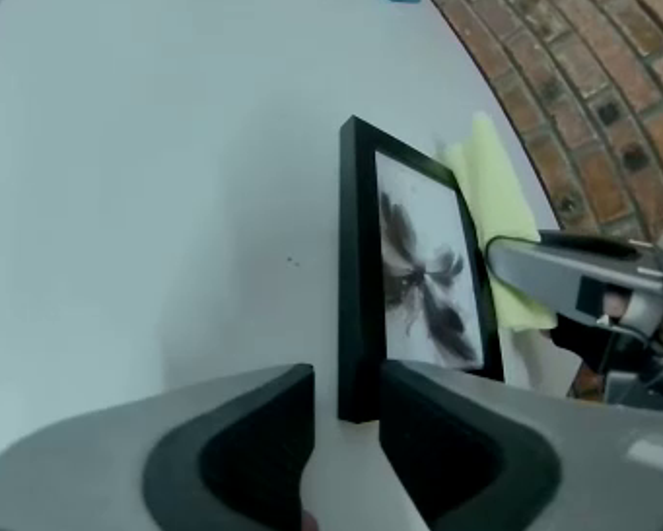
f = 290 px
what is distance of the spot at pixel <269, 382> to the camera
9.9cm.
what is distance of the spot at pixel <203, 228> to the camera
10.4cm.
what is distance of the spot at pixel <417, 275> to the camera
14.9cm.
